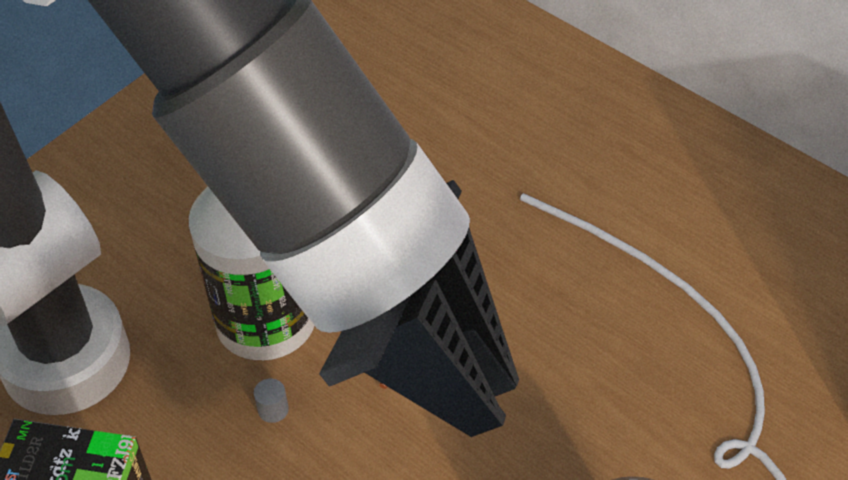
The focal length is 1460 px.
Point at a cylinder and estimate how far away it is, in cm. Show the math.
Pixel: (271, 400)
Edges: (266, 379), (276, 421)
Size in the image = √((276 - 266)² + (421 - 379)²) = 43 px
True size ≈ 2.6 cm
Distance = focal length × true size / size in the image = 1460 × 2.6 / 43 = 88.3 cm
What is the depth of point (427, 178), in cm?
45.3
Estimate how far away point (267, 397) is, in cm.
88.3
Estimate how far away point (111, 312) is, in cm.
91.0
